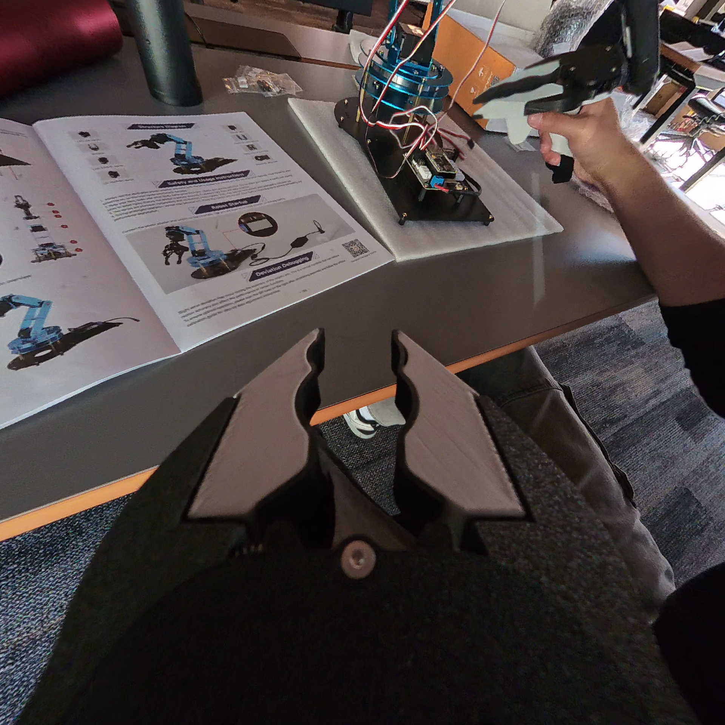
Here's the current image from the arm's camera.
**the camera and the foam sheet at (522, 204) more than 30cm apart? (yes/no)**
Yes

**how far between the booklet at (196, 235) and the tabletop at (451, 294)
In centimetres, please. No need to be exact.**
Estimated: 24cm.

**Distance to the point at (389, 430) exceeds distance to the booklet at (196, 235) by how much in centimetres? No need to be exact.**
The gap is 72cm.

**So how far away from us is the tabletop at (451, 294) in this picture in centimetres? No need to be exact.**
Close to 30cm.

